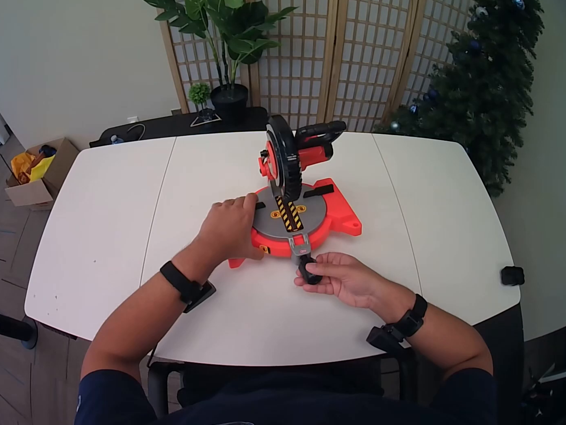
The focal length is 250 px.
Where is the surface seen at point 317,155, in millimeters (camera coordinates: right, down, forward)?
(57, -91, 395)

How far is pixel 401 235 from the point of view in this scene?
0.538 m

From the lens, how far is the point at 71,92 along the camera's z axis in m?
1.076

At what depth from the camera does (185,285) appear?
326mm

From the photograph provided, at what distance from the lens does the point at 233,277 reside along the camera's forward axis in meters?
0.471

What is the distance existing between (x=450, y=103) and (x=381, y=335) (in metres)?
0.886

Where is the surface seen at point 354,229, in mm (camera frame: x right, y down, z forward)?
(136, 32, 461)

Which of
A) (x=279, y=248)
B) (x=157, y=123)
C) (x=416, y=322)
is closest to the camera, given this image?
(x=416, y=322)

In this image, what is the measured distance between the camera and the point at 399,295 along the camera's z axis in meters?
0.334

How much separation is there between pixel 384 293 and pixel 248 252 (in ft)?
0.760

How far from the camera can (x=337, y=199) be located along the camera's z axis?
0.489 meters

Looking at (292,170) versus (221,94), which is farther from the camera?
(221,94)

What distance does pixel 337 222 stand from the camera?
46.9 centimetres

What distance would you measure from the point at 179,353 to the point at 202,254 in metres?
0.217

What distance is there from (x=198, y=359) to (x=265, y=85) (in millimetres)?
1215

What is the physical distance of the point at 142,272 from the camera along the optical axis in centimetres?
45.9

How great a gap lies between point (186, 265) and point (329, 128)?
28.2 cm

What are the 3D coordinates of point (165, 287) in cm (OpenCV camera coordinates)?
(-16.2, 10.6, 30.9)

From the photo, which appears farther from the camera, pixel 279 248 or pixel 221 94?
pixel 221 94

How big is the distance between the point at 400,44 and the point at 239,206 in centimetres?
122.7

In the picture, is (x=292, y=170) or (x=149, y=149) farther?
(x=149, y=149)

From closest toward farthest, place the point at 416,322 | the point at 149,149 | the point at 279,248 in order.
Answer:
the point at 416,322 < the point at 279,248 < the point at 149,149

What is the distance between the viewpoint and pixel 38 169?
1055mm
